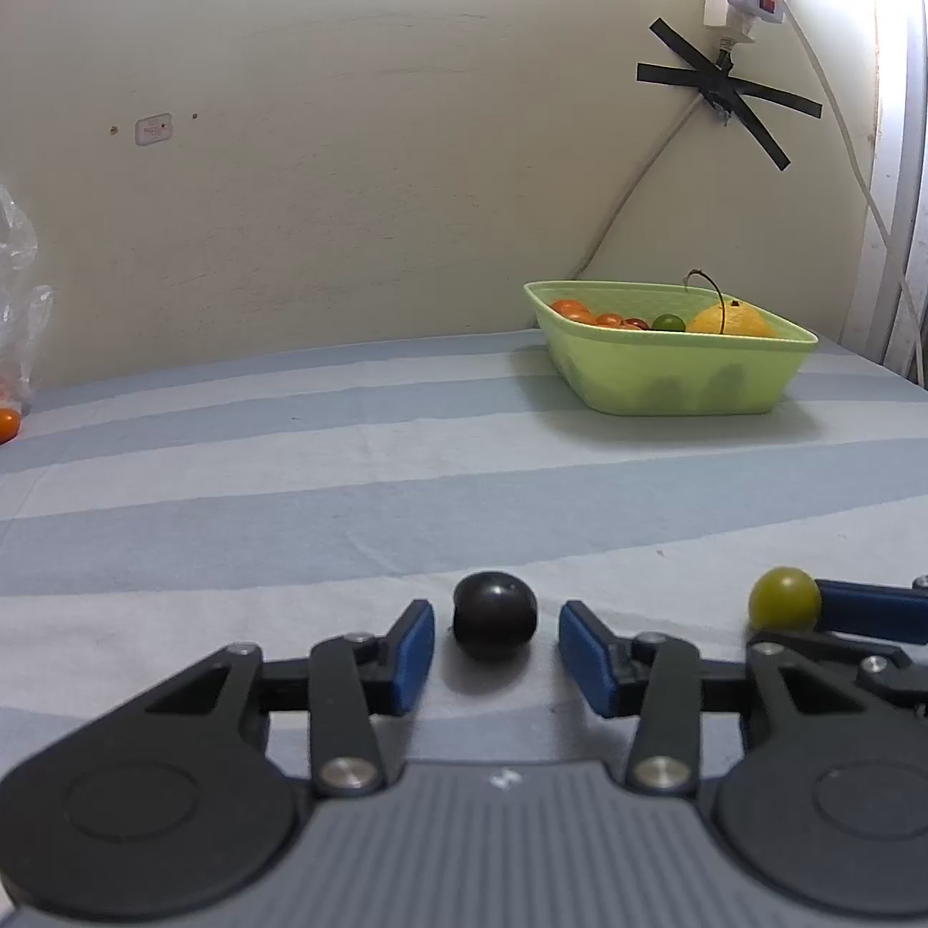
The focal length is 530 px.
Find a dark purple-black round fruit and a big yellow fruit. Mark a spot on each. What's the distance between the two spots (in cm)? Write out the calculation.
Dark purple-black round fruit: at (493, 619), depth ≈ 14.5 cm
Big yellow fruit: at (743, 320), depth ≈ 29.2 cm
Difference across the image ≈ 20.6 cm
Depth difference = 29.2 - 14.5 = 14.7 cm
Total distance = sqrt(difference across the image^2 + depth difference^2) = sqrt(20.6^2 + 14.7^2) = 25.3 cm
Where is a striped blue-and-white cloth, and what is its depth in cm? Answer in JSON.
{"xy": [275, 500], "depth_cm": 22.0}
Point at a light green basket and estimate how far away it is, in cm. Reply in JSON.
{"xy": [620, 372], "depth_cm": 27.1}
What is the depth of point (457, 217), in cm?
39.5
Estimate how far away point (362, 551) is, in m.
0.194
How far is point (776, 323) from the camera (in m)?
0.323
